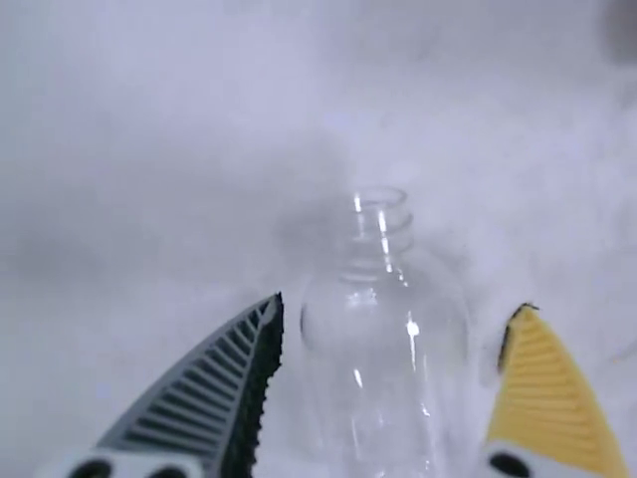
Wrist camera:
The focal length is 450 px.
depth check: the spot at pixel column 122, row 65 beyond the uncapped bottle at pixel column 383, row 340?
No.
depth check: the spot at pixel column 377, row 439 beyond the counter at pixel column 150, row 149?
Yes.
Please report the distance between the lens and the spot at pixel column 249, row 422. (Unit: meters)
0.091 meters.
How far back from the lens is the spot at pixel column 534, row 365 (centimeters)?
9.5 centimeters.
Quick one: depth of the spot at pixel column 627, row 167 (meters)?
0.122 meters.
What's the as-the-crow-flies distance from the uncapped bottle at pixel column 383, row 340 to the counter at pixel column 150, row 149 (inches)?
3.4 inches.
